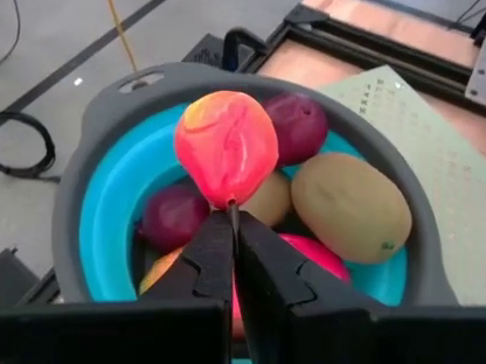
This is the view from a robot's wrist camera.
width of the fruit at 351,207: 0.066 m
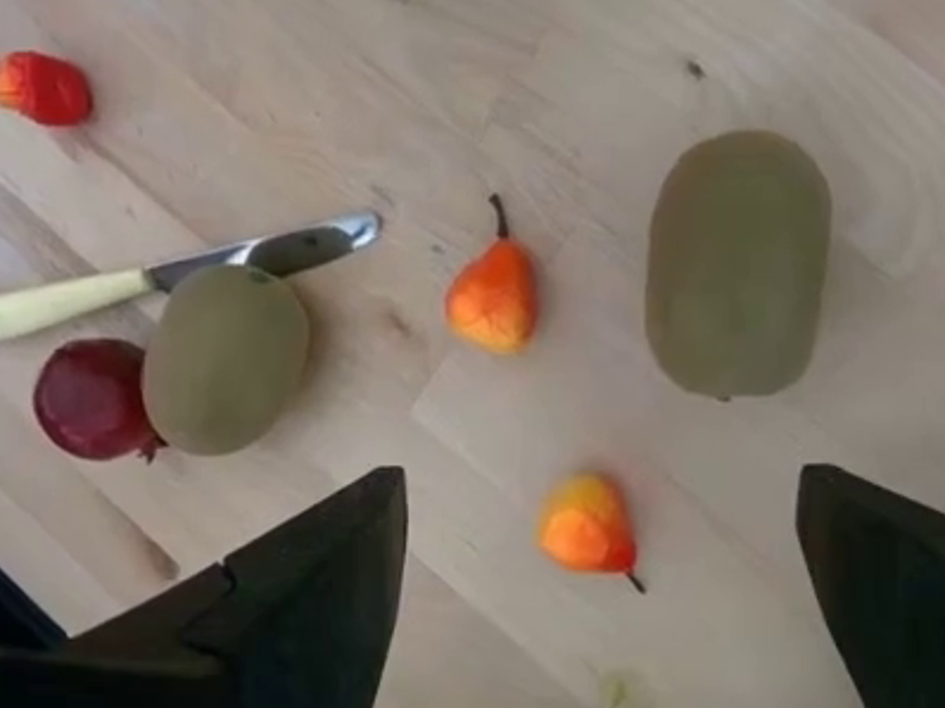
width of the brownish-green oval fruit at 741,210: 0.043 m
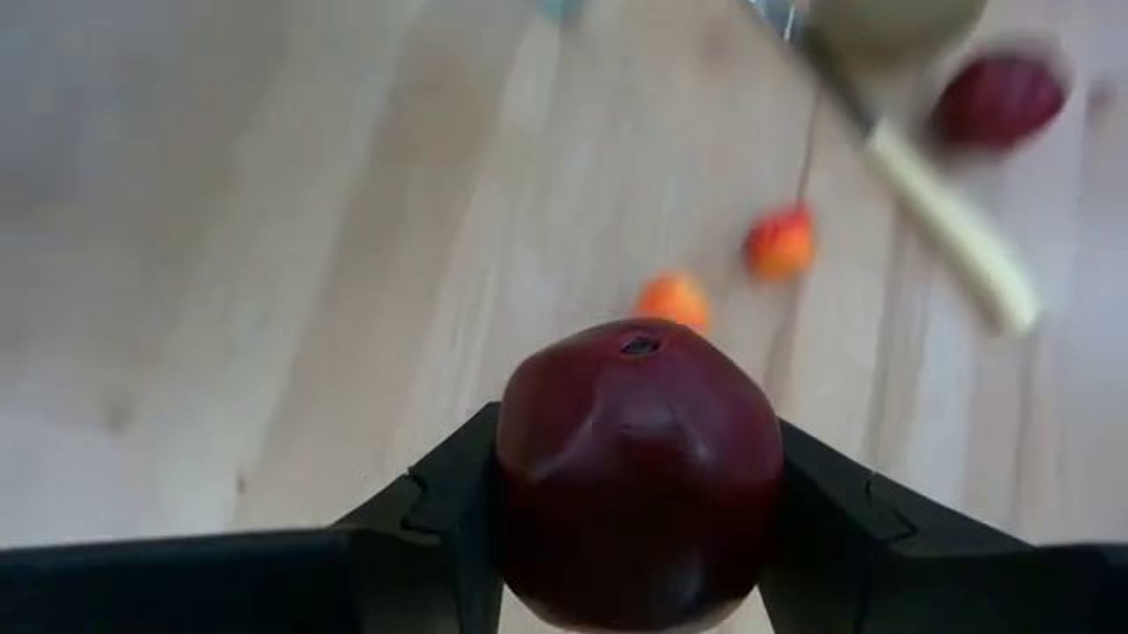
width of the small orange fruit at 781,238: 0.027 m
